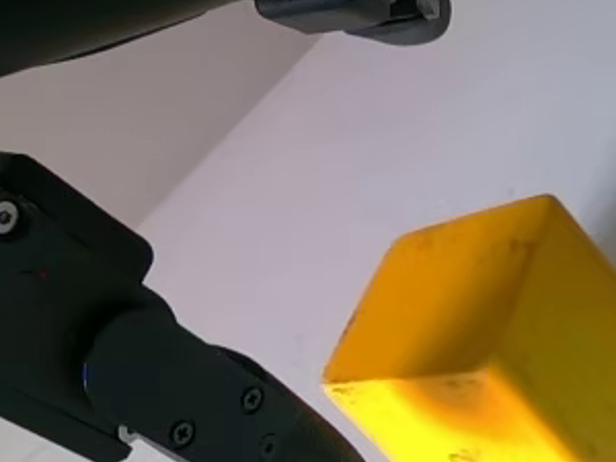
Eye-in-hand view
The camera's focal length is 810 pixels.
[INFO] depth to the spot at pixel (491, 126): 12.0 inches
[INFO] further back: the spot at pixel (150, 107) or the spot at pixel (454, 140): the spot at pixel (150, 107)
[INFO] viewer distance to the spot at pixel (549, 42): 12.6 inches
